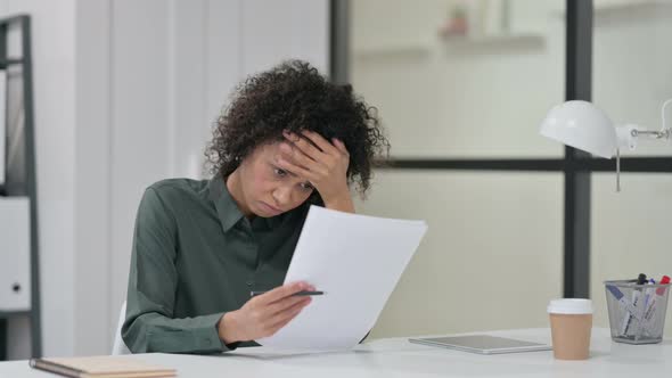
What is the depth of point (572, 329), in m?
1.993
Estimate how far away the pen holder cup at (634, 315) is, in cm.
230.1
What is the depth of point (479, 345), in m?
2.126
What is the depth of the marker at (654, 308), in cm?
229.5
